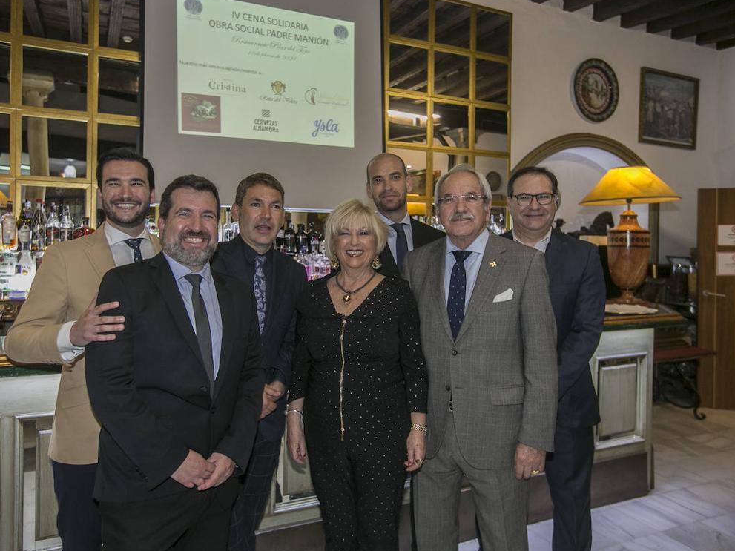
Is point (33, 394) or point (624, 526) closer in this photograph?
point (33, 394)

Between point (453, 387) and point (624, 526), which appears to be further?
point (624, 526)

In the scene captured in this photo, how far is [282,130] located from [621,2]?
3.65m

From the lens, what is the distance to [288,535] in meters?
2.49

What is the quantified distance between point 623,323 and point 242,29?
322cm

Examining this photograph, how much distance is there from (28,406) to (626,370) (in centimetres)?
310

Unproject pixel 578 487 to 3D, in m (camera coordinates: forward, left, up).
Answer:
(2.44, -0.91, -0.92)

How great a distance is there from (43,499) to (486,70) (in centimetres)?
477

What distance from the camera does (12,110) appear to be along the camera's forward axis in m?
3.62

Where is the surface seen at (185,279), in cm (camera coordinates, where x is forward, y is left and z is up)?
(154, 51, -1)

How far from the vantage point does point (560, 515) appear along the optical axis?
2.48 meters

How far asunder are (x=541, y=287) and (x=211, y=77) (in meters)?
3.03

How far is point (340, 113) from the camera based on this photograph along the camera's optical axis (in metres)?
4.36

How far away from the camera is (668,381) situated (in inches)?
227

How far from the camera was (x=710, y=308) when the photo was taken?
5.69m

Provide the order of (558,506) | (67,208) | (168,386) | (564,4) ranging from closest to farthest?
(168,386) < (558,506) < (67,208) < (564,4)

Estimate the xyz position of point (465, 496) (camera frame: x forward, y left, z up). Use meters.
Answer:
(2.94, -0.51, -1.16)

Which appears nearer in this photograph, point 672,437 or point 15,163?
point 15,163

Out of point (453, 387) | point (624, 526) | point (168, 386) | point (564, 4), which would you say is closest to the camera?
point (168, 386)

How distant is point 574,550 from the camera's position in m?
2.43

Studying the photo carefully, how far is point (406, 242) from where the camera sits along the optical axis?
259 cm

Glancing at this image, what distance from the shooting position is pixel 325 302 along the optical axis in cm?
187

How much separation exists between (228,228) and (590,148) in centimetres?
397
